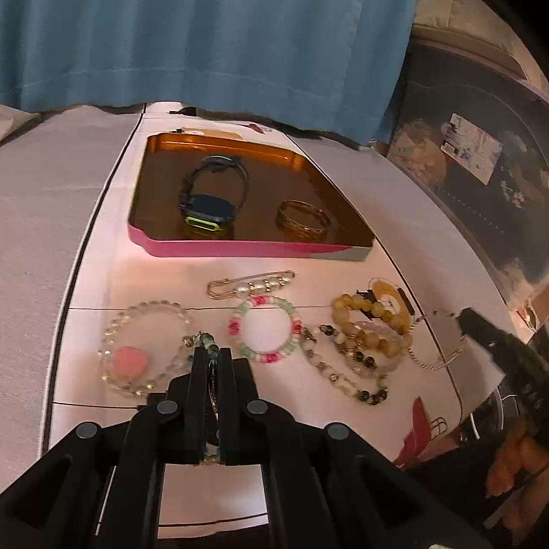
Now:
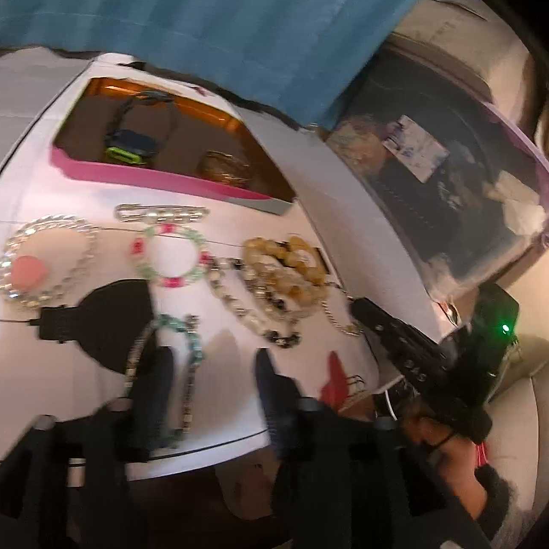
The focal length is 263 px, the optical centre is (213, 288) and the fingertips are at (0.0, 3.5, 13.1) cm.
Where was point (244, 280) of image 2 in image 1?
[336, 344]
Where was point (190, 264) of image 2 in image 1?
[284, 336]
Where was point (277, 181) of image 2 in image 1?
[355, 223]
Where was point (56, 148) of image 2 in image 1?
[134, 225]
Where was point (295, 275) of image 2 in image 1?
[381, 325]
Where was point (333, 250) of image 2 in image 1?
[414, 284]
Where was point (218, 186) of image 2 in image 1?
[301, 245]
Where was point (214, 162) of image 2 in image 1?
[290, 213]
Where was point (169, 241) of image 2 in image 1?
[262, 313]
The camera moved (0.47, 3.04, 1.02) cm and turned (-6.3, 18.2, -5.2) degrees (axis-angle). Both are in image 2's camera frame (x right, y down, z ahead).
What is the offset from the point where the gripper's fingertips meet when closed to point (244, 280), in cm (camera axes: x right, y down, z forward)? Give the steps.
Match in image 1: (336, 344)
Lens distortion: too large to triangulate
Depth ≈ 18.5 cm
Right of the camera = (x - centre x) × depth / focal length = (244 - 213) × 18.5 / 263 = 2.2 cm
Down from the camera = (y - centre y) × depth / focal length = (280 - 288) × 18.5 / 263 = -0.6 cm
From the fingertips = (right, down, depth) - fingertips = (2.2, -0.6, 18.5) - (0.0, 3.5, 13.1) = (2.2, -4.1, 5.4) cm
Would the fingertips close on that exact spot? no
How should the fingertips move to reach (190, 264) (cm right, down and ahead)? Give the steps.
Match in image 1: (284, 336)
Lens distortion: small
Without the rotation = (284, 336) rotated by (6.3, -18.2, 5.2) degrees = (195, 308)
Parallax in y = 308 - 264 = 44 px
Pixels from centre = 308 - 288 = 20 px
Depth = (focal length × move down - pixels from centre × move ahead) / parallax = (263 × 3.04 - 20 × 1.02) / 44 = (799.52 - 20.4) / 44 = 779.12 / 44 = 17.7 cm
Right of the camera = (x - centre x) × depth / focal length = (190 - 213) × 17.7 / 263 = -1.5 cm
Down from the camera = (y - centre y) × depth / focal length = (264 - 288) × 17.7 / 263 = -1.6 cm
From the fingertips = (right, down, depth) - fingertips = (-1.5, -1.6, 17.7) - (0.0, 3.5, 13.1) = (-1.5, -5.1, 4.6) cm
Would the fingertips close on that exact spot? no
